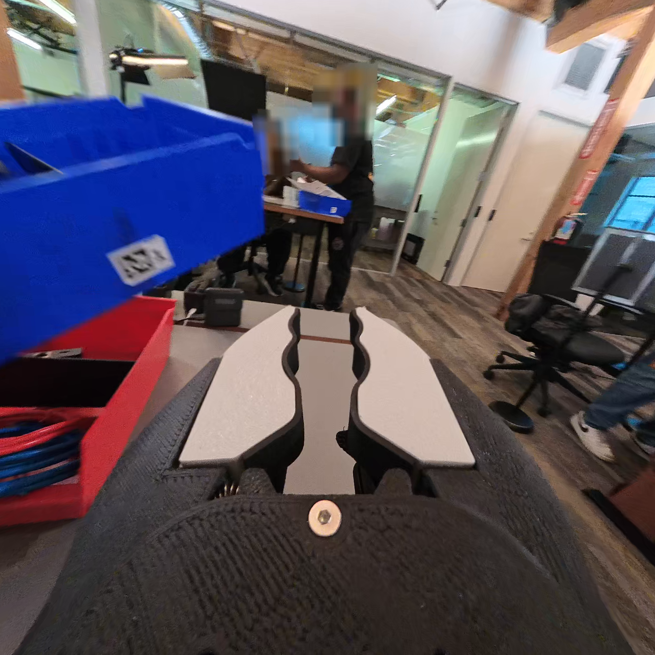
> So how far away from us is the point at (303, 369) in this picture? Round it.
Roughly 0.5 meters
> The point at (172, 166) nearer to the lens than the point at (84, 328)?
Yes
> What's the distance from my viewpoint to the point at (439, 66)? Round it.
Roughly 3.2 meters
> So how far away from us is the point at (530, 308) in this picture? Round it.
Roughly 1.8 meters
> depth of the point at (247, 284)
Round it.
Roughly 2.8 meters
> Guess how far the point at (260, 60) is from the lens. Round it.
Roughly 3.1 meters
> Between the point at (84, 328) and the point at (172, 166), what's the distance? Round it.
Roughly 0.4 meters
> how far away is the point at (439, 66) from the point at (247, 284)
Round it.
Roughly 3.3 meters
